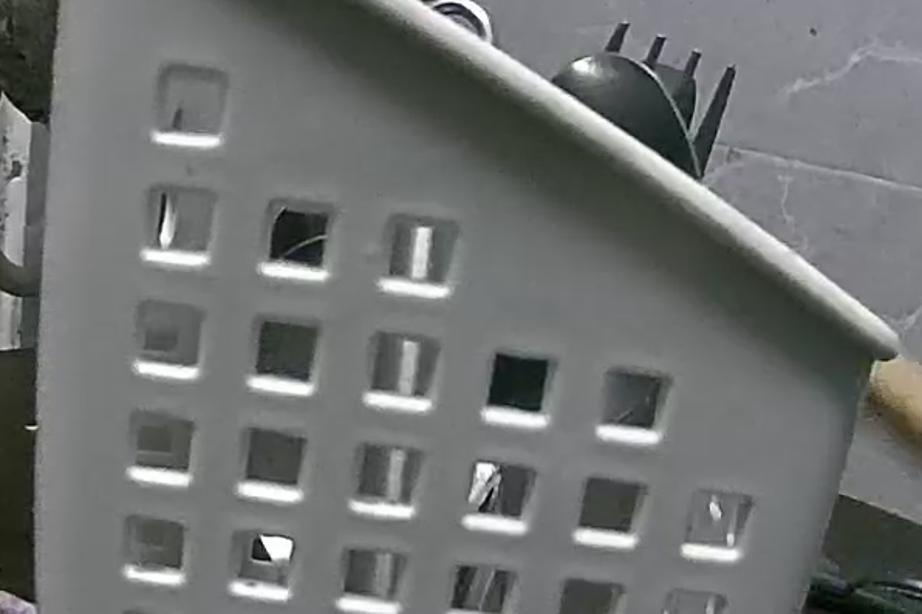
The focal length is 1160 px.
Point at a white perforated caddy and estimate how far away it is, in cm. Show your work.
Position in the image: (443, 438)
Opposite edges: (39, 436), (839, 477)
Size in pixels = √((839 - 39)² + (477 - 436)²) = 801 px
Actual size ≈ 6.2 cm
Depth = focal length · actual size / size in pixels = 1160 · 6.2 / 801 = 9.0 cm
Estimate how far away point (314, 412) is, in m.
0.087
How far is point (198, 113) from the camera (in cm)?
7.8
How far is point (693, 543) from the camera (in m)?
0.087
